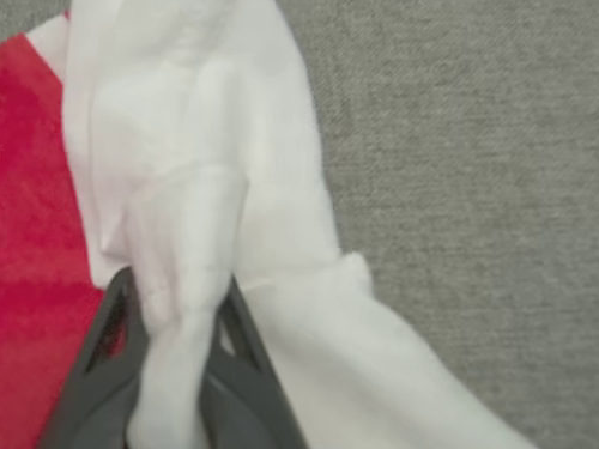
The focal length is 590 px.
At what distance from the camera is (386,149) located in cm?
11.7

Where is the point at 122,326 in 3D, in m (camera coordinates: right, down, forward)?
(-0.025, 0.015, 0.082)

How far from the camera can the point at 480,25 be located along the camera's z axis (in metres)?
0.13

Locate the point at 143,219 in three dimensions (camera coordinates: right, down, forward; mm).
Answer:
(-24, -1, 89)

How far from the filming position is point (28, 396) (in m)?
0.09

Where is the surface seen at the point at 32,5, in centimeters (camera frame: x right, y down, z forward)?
(-6.1, -5.1, 12.7)

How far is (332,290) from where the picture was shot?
0.09m

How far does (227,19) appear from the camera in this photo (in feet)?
0.36

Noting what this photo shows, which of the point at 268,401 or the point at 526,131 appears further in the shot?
the point at 526,131

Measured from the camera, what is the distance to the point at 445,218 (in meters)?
0.11

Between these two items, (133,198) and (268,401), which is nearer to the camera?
(268,401)

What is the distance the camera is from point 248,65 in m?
0.11

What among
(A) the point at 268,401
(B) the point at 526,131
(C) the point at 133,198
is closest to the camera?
(A) the point at 268,401

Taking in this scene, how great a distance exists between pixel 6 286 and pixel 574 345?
93mm

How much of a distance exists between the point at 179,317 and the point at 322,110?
58 millimetres

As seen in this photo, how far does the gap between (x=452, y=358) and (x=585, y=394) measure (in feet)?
0.06

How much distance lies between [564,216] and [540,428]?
0.04m

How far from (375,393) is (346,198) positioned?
3.7 cm

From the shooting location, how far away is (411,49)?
128 mm

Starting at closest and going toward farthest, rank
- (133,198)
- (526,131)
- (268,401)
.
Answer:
(268,401)
(133,198)
(526,131)

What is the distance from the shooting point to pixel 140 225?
0.09 meters

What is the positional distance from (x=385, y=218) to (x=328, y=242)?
1.6 cm
